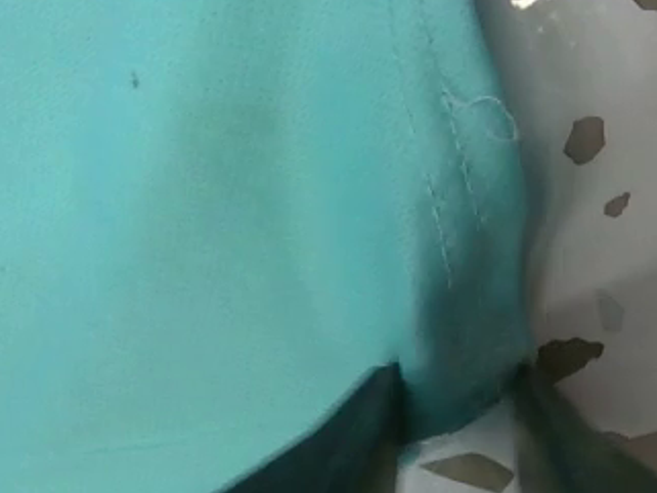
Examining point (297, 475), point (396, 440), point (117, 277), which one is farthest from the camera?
point (117, 277)

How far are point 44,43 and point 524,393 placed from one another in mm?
113

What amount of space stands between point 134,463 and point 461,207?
0.315 feet

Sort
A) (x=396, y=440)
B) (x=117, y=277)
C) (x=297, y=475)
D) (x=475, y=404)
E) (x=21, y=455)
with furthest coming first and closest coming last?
(x=21, y=455) → (x=117, y=277) → (x=475, y=404) → (x=396, y=440) → (x=297, y=475)

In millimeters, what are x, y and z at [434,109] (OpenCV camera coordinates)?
(18, -23, 136)

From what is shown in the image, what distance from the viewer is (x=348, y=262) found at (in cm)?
14.9

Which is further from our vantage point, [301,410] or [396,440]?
[301,410]

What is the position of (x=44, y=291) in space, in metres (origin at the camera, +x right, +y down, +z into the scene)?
(-0.059, 0.010, 0.180)

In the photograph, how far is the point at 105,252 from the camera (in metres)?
0.17

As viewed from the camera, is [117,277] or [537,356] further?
[117,277]

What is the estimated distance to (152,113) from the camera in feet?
0.52

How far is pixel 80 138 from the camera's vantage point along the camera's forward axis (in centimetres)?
16.8

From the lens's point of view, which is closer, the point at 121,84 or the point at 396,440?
the point at 396,440

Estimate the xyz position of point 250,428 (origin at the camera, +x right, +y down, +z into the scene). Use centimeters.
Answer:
(-1.5, 3.7, 16.8)

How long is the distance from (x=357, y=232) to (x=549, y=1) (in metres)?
0.05

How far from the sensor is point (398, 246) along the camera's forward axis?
141 millimetres

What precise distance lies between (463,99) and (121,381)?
0.311ft

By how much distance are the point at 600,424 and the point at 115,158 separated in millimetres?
106

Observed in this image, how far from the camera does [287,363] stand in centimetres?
16.1

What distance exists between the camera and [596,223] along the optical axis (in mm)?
135

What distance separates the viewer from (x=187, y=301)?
0.546ft

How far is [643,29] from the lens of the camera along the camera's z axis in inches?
4.93

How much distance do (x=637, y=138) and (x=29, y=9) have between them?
0.12 m
